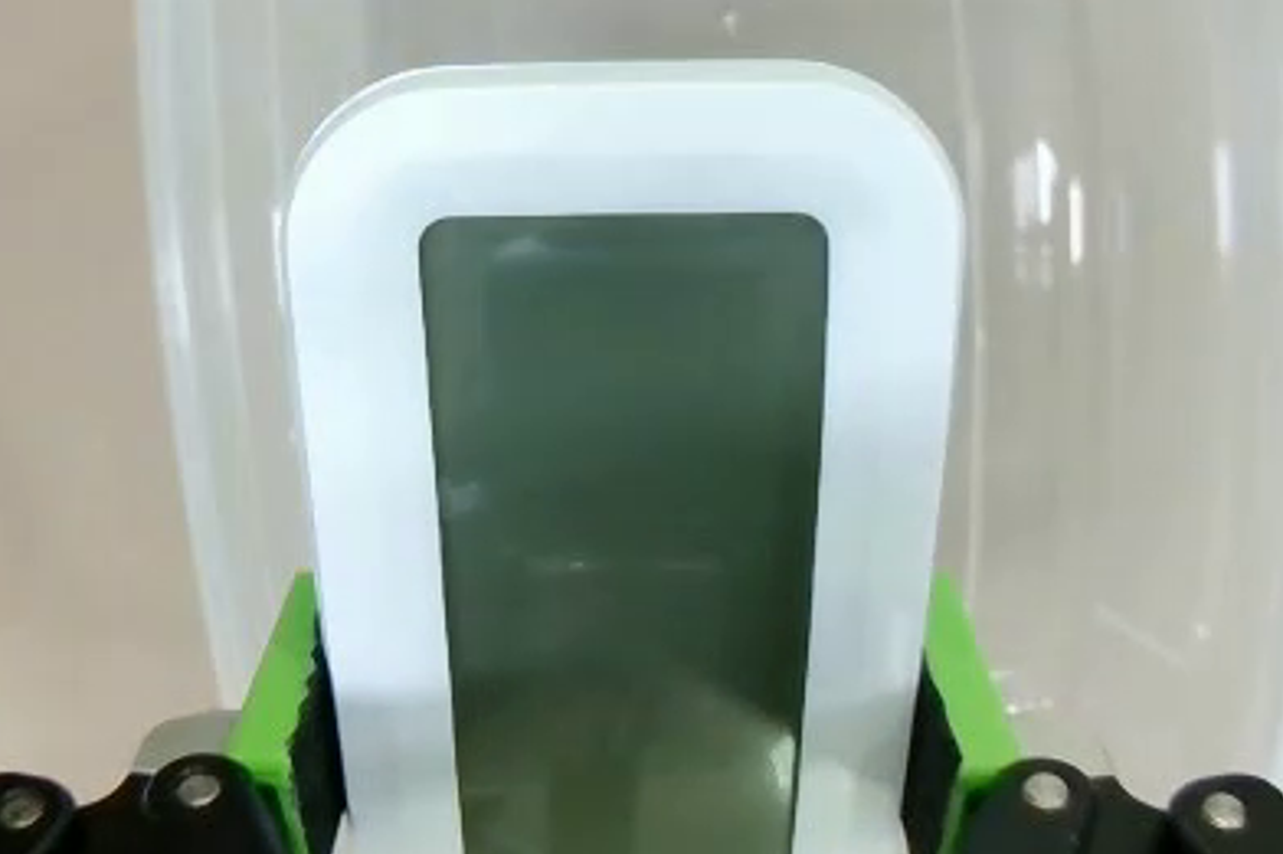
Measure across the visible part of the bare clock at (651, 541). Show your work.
Actual size ≈ 6.0 cm
Edges: (319, 541), (931, 541)
Size in pixels = 931 - 319 = 612 px
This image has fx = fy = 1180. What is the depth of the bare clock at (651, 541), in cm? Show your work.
Depth = focal length * actual size / size in pixels = 1180 * 6.0 / 612 = 11.6 cm
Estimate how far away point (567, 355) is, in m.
0.108
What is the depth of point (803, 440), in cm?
10.9
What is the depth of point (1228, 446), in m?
0.278
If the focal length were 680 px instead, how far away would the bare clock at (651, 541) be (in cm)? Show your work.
Depth = focal length * actual size / size in pixels = 680 * 6.0 / 612 = 6.7 cm
